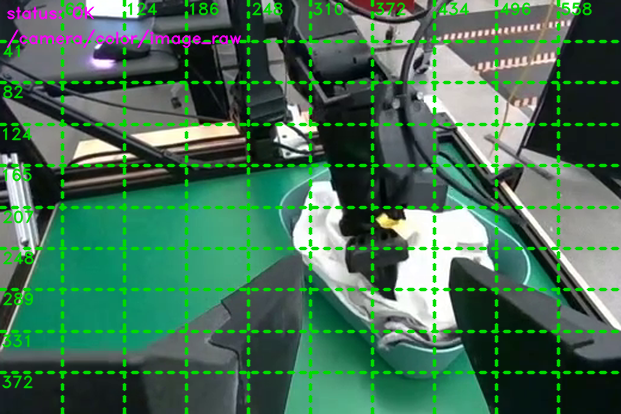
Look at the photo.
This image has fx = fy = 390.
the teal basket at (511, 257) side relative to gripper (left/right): Right.
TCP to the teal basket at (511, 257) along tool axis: 28.6 centimeters.
